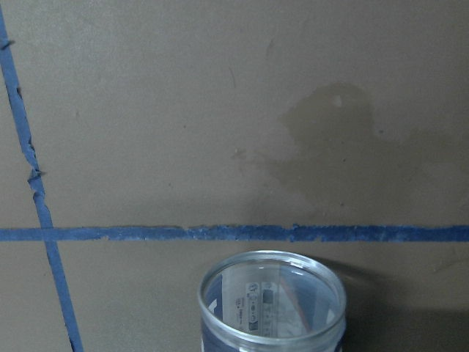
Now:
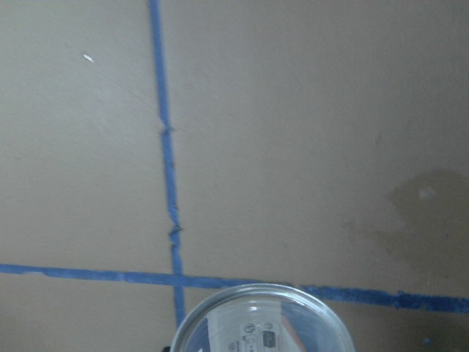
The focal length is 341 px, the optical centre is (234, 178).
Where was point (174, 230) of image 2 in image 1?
[34, 176]
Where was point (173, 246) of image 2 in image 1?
[36, 194]
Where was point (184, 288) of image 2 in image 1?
[57, 242]
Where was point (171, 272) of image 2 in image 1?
[38, 225]
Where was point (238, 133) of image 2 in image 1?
[97, 43]
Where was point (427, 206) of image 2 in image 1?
[323, 128]
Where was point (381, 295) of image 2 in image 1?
[276, 230]
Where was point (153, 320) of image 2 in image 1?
[27, 282]
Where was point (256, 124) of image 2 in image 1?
[119, 30]
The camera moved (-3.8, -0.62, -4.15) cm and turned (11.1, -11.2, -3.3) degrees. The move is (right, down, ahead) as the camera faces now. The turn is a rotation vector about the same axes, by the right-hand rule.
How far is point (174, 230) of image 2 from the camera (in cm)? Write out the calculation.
In image 1: (34, 176)
Lens distortion: small
Corrected for the turn = (34, 176) rotated by (-11.1, 11.2, 3.3) degrees = (112, 231)
Shift in x = 112 − 174 = -62 px
Pixels from centre = 112 − 234 = -122 px
Depth = (focal length × move right − pixels from centre × move ahead) ÷ shift = (341 × (-3.8) − (-122) × (-4.15)) ÷ (-62) = (-1295.8 − 506.3) ÷ (-62) = -1802.1 ÷ (-62) = 29.1 cm
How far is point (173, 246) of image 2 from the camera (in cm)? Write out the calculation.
In image 1: (36, 194)
Lens distortion: small
Corrected for the turn = (36, 194) rotated by (-11.1, 11.2, 3.3) degrees = (111, 248)
Shift in x = 111 − 173 = -62 px
Pixels from centre = 111 − 234 = -123 px
Depth = (focal length × move right − pixels from centre × move ahead) ÷ shift = (341 × (-3.8) − (-123) × (-4.15)) ÷ (-62) = (-1295.8 − 510.45) ÷ (-62) = -1806.25 ÷ (-62) = 29.1 cm
